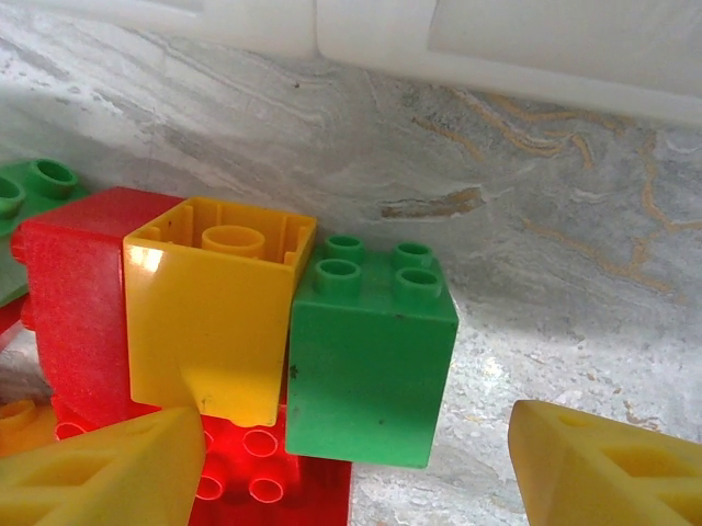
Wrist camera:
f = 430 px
Which of the two gets the smaller horizontal pixel coordinate, the orange-yellow brick near 213,269 or the green lego near 35,186?

the green lego

Imagine arms parked at each side of the frame. Which arm, right or left, would need to stretch less to reach the orange-yellow brick near 213,269?

left

An arm moving in from the image's left side grabs the first object it reaches horizontally. Which is it, the green lego near 35,186 or the larger green brick near 374,326?

the green lego

